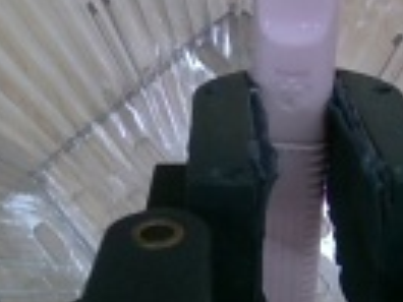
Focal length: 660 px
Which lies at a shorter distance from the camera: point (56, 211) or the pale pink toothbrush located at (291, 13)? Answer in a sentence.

In the depth comparison of point (56, 211) and the pale pink toothbrush located at (291, 13), the closer one is the pale pink toothbrush located at (291, 13).

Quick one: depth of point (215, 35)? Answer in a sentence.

In this image, the depth of point (215, 35) is roughly 190 mm.

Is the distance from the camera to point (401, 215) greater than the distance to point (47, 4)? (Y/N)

N

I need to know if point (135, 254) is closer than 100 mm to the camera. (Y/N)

Y

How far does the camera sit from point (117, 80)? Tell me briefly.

Point (117, 80) appears at a camera distance of 188 mm.

